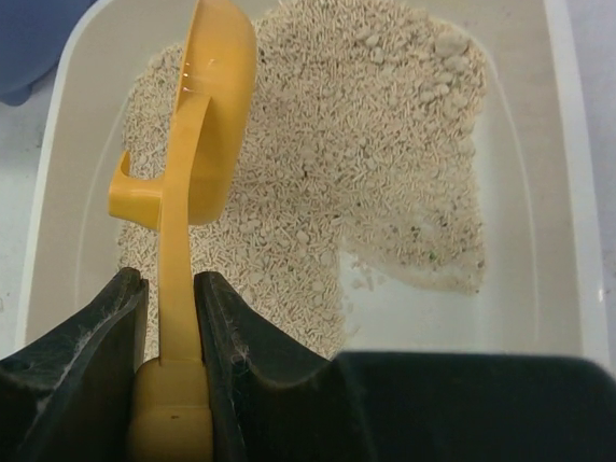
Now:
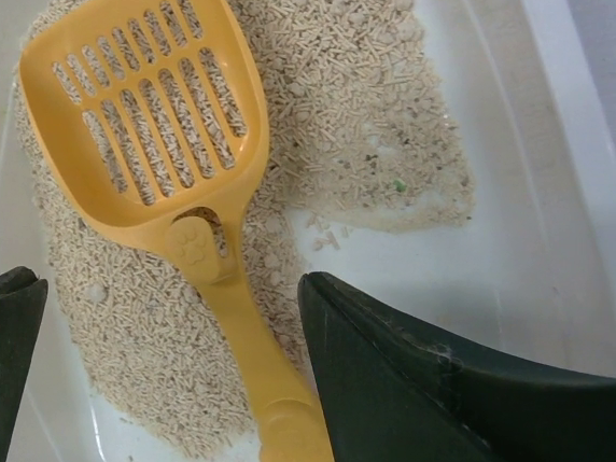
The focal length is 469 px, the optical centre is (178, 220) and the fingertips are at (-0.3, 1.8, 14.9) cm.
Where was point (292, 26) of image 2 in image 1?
[381, 118]
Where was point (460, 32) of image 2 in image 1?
[504, 159]
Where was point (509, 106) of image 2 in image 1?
[531, 218]
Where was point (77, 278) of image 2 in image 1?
[144, 260]
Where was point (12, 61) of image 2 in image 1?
[137, 72]
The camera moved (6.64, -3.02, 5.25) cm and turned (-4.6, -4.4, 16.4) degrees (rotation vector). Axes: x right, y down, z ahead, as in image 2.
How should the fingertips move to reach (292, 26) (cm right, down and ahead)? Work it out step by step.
Match in image 1: (381, 118)
Lens distortion: small
With the camera's turn undone = (381, 118) rotated by (4.6, 4.4, -16.4) degrees = (385, 12)
Disparity in x = 385 - 292 = 93 px
Pixels from centre = 385 - 178 = 207 px
Depth = (focal length * move right - pixels from centre * move ahead) / disparity = (469 * 6.64 - 207 * 5.25) / 93 = (3114.16 - 1086.75) / 93 = 2027.41 / 93 = 21.8 cm
Right of the camera = (x - centre x) * depth / focal length = (292 - 178) * 21.8 / 469 = 5.3 cm
Down from the camera = (y - centre y) * depth / focal length = (26 - 220) * 21.8 / 469 = -9.0 cm
Offset = (right, down, depth) - fingertips = (5.3, -9.0, 21.8) - (-0.3, 1.8, 14.9) = (5.6, -10.8, 6.9) cm
Would closing now pinch that exact spot? no
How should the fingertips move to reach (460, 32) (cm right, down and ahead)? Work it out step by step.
Match in image 1: (504, 159)
Lens distortion: small
With the camera's turn undone = (504, 159) rotated by (4.6, 4.4, -16.4) degrees = (529, 13)
Disparity in x = 529 - 460 = 69 px
Pixels from centre = 529 - 178 = 351 px
Depth = (focal length * move right - pixels from centre * move ahead) / disparity = (469 * 6.64 - 351 * 5.25) / 69 = (3114.16 - 1842.75) / 69 = 1271.41 / 69 = 18.4 cm
Right of the camera: about 11.2 cm
Down from the camera: about -7.5 cm
Offset = (right, down, depth) - fingertips = (11.2, -7.5, 18.4) - (-0.3, 1.8, 14.9) = (11.5, -9.3, 3.5) cm
Would closing now pinch that exact spot? no
